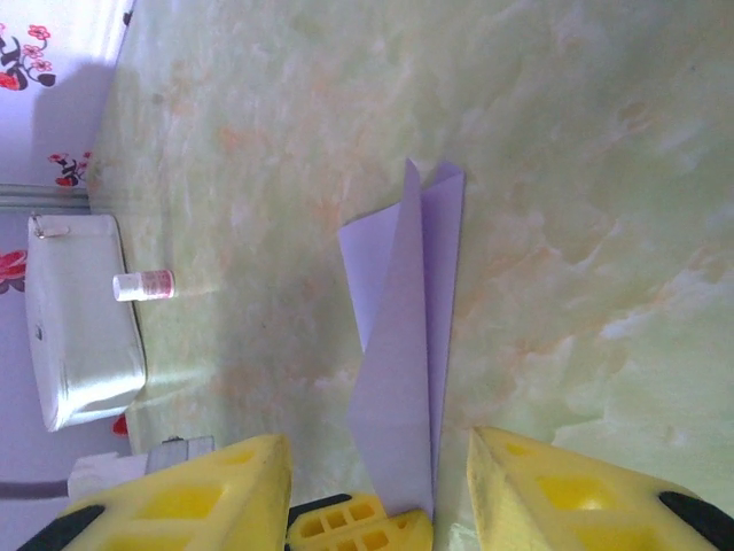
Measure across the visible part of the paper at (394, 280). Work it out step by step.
Real size ≈ 16.0 cm
Edge pixels: (375, 490), (406, 163)
Size in the image = √((406 - 375)² + (490 - 163)²) = 328 px
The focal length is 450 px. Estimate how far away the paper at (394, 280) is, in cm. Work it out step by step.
Depth = focal length · real size / size in the image = 450 · 16.0 / 328 = 22.0 cm
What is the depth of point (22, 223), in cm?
73.8
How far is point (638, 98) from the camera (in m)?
0.136
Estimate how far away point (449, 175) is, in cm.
19.1
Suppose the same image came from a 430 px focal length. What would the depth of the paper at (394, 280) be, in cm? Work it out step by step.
Depth = focal length · real size / size in the image = 430 · 16.0 / 328 = 21.0 cm
